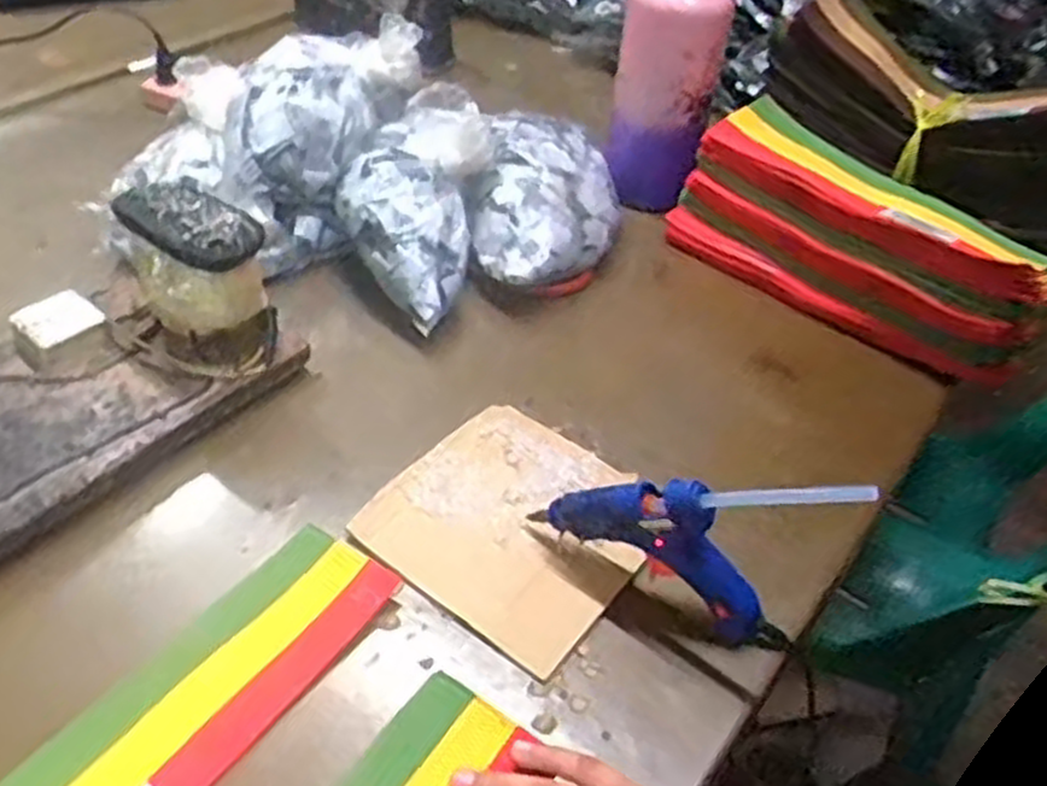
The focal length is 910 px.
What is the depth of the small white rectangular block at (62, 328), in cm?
61.5
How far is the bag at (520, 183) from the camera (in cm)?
77.5
